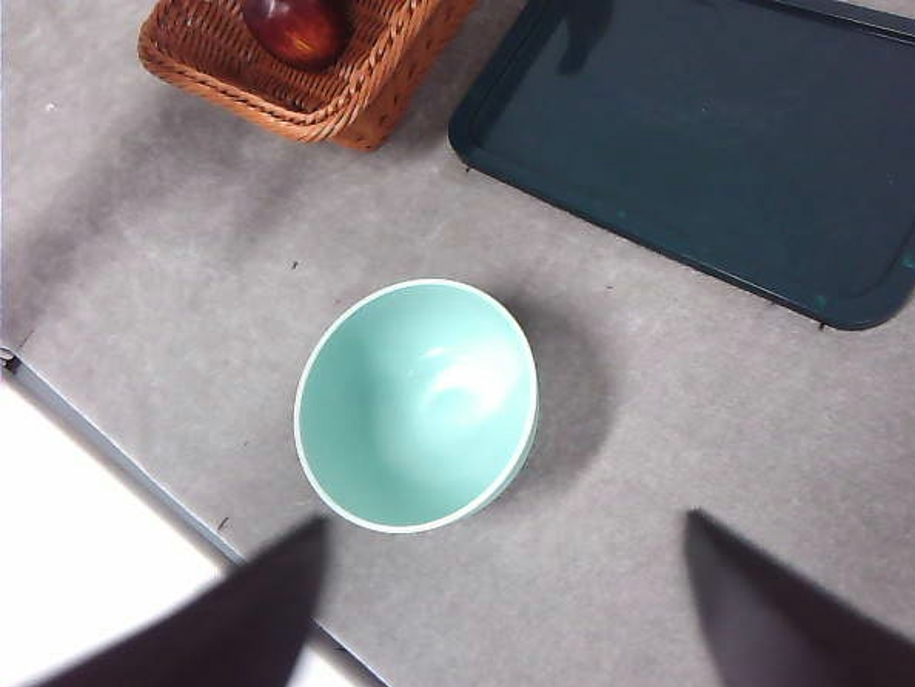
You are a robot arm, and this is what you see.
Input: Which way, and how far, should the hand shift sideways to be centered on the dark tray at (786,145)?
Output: 14.2 cm right.
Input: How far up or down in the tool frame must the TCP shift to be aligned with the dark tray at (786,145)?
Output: 4.9 cm up.
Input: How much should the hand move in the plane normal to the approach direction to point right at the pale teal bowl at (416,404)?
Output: 4.8 cm left, 8.2 cm down.
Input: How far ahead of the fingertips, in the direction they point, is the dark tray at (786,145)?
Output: 26.7 cm.
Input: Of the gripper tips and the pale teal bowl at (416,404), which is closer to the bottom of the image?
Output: The gripper tips.
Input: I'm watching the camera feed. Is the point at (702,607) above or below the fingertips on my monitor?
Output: Below.
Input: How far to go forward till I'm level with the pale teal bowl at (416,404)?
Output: 23.8 cm.
